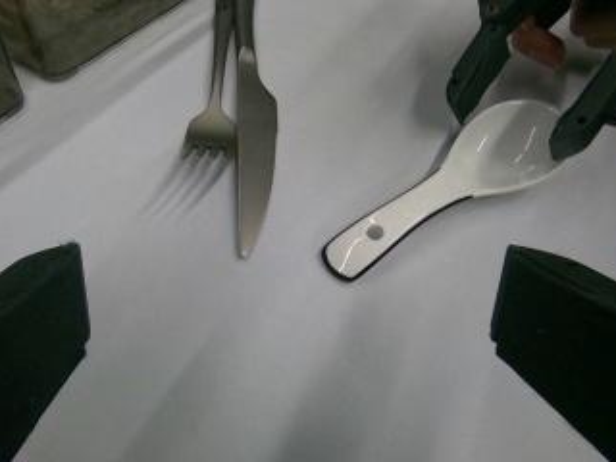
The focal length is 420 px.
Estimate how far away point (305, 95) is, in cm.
21.7
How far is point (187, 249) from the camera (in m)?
0.16
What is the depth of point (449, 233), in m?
0.17
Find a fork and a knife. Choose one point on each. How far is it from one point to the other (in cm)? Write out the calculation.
Fork: at (210, 139), depth ~ 18.8 cm
Knife: at (256, 120), depth ~ 19.8 cm
Offset in the image plane ~ 2.4 cm
Depth offset = 19.8 - 18.8 = 1.0 cm
Total distance = sqrt(offset in the image plane**2 + depth offset**2) = sqrt(2.4**2 + 1.0**2) = 2.6 cm
